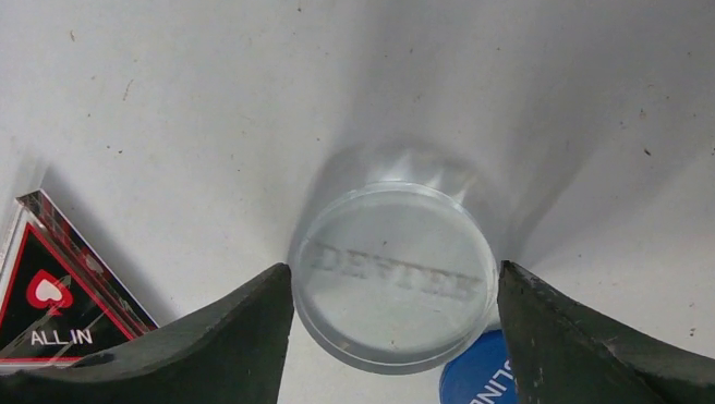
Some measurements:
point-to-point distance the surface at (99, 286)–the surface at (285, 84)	8.9cm
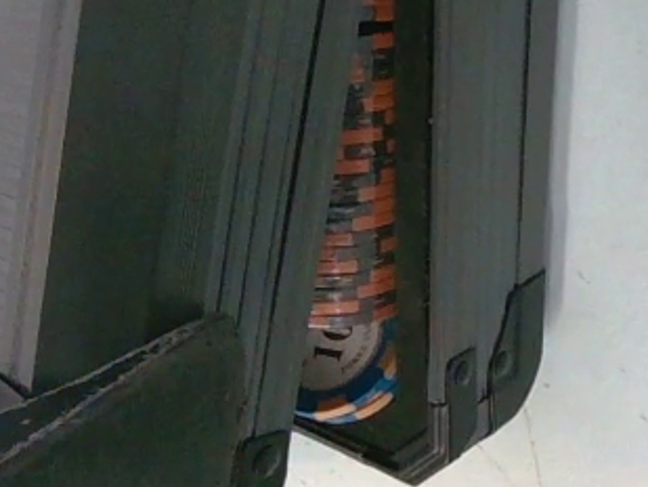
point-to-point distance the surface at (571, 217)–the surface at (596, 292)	2.1cm
